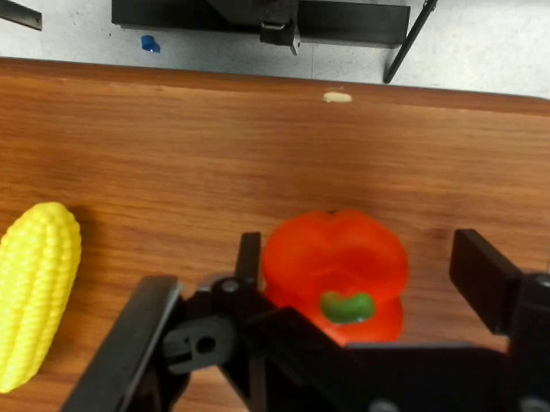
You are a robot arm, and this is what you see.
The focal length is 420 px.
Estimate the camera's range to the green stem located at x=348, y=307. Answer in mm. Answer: 128 mm.
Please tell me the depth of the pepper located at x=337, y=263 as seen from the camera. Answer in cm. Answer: 13.6 cm.
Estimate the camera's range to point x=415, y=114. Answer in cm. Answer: 17.2 cm.
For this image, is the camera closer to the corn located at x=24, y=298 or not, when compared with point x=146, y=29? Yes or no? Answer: Yes.
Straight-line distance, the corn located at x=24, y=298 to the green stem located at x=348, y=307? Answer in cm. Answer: 13.5 cm.
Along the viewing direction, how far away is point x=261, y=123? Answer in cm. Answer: 18.0 cm.
